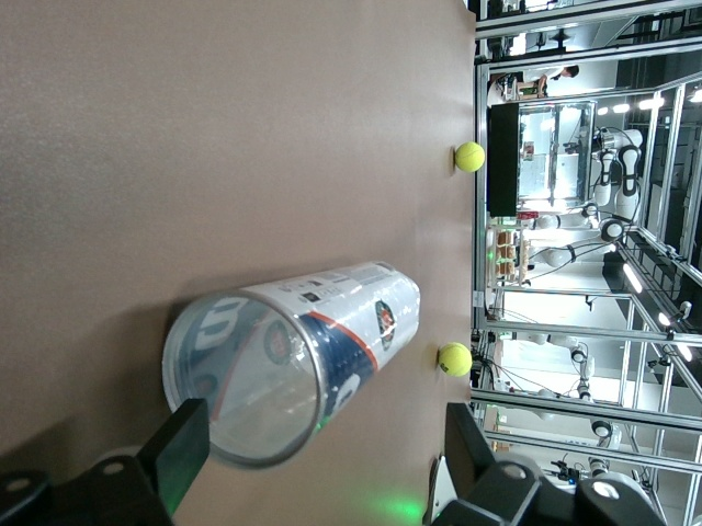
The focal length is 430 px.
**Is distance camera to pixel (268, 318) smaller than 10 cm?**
nope

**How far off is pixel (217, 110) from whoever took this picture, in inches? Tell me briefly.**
The estimated depth of pixel (217, 110) from the camera is 8.3 in.

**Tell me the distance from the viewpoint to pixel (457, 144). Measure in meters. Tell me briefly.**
From the lens, pixel (457, 144) is about 1.017 m away.

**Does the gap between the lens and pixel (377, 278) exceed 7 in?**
yep

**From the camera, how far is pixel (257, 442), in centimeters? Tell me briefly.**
Along the camera's viewing axis, pixel (257, 442) is 18.3 cm out.

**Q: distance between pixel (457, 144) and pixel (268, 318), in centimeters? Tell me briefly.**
The distance from pixel (457, 144) to pixel (268, 318) is 88.5 cm.

